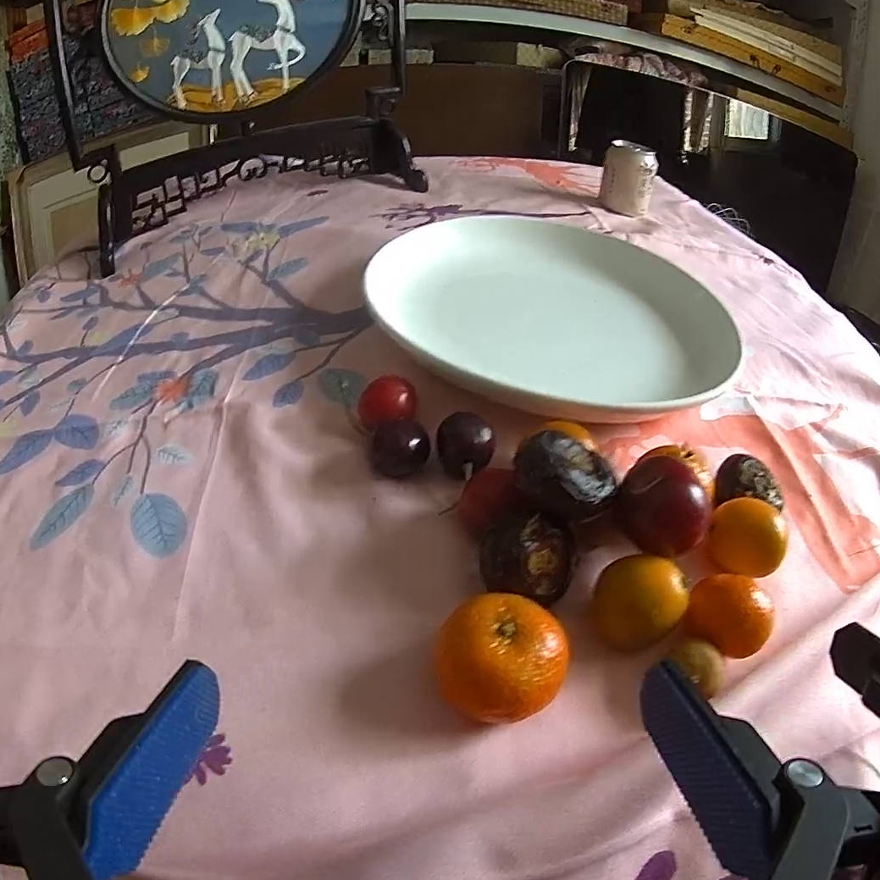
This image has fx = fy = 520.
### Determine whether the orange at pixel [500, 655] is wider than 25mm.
Yes.

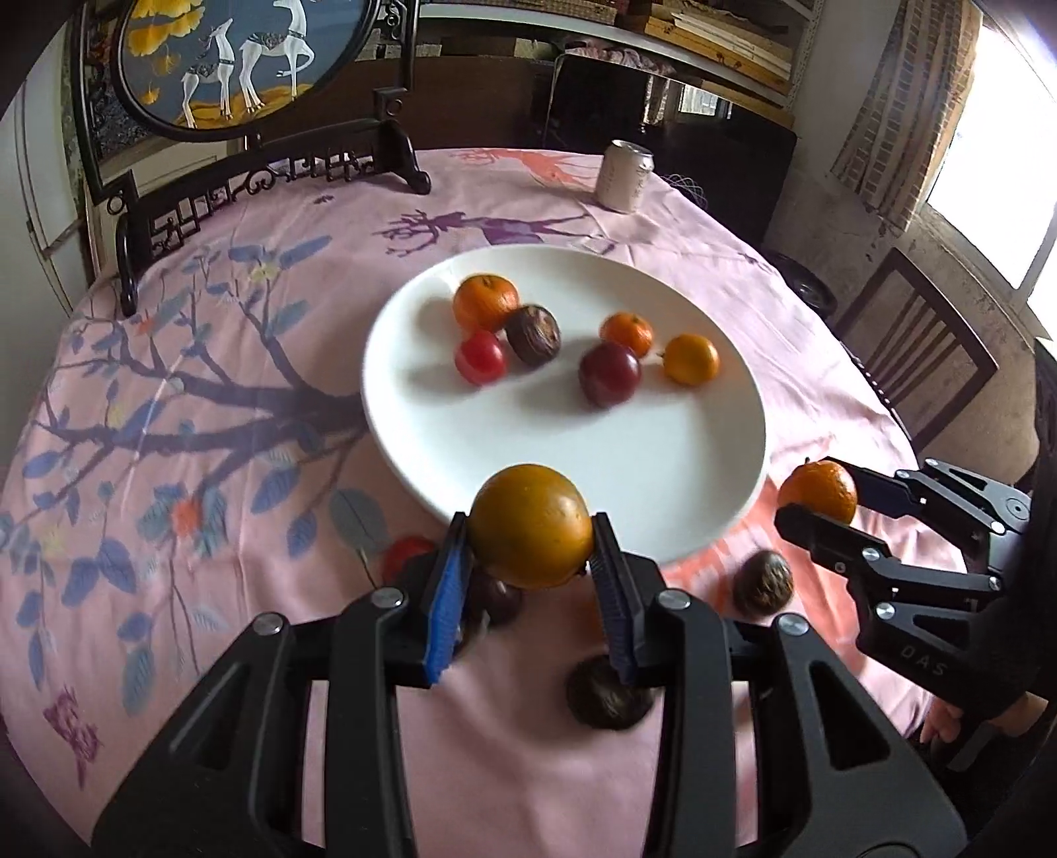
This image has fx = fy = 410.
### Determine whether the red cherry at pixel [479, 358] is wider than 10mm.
Yes.

